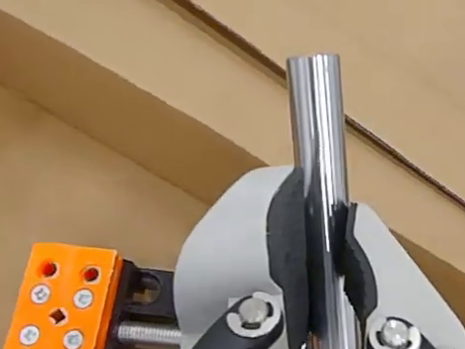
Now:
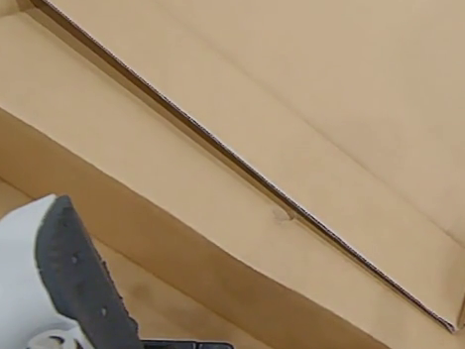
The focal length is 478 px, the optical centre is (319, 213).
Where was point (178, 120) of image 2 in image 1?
[218, 34]
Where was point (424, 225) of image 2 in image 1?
out of view
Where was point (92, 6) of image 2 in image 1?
out of view
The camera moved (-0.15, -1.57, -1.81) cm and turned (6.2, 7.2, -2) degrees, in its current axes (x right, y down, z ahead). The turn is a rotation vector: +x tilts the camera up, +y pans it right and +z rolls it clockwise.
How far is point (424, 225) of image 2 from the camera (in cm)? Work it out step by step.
Match in image 1: out of view, so can't triangulate
Depth ≈ 26.9 cm
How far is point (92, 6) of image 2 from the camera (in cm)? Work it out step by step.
Match in image 1: out of view, so can't triangulate
Depth ≈ 25.7 cm
